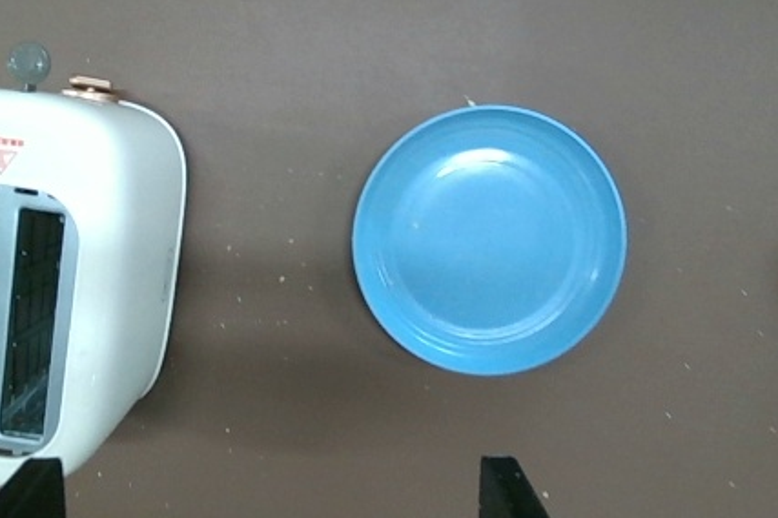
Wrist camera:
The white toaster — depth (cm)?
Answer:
39.8
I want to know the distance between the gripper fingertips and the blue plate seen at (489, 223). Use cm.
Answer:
39.6
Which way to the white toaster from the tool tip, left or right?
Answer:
left
